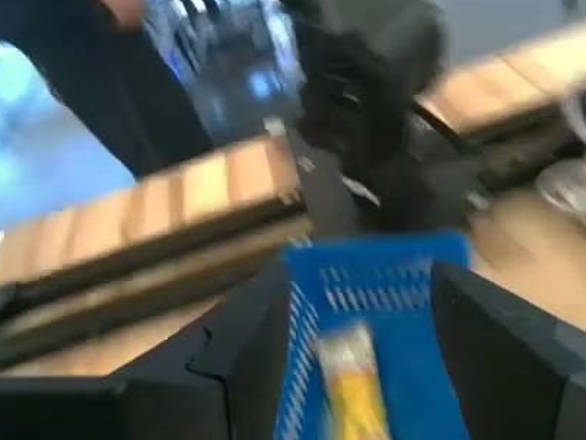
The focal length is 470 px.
How far apart are the jaw tips and the small yellow packet seen at 346,347? No need to be exact.
7 inches
